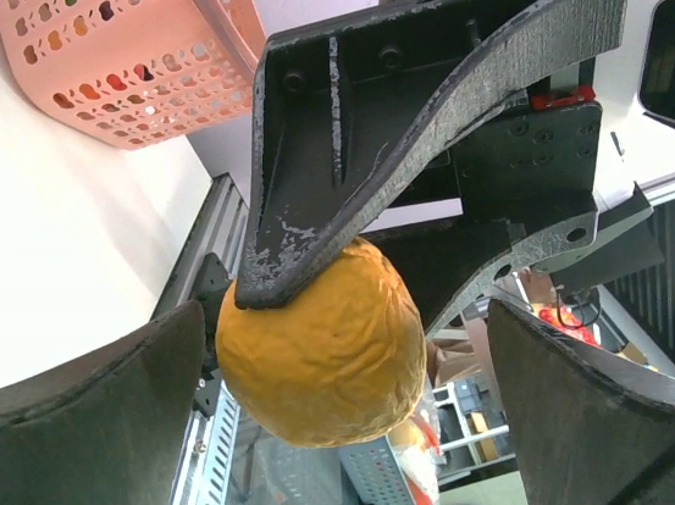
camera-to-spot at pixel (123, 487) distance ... 9.7 cm
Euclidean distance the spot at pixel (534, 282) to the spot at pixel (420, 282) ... 94.1 cm
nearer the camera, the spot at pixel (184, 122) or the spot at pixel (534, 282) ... The spot at pixel (184, 122)
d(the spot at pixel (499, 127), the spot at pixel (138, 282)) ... 35.8 cm
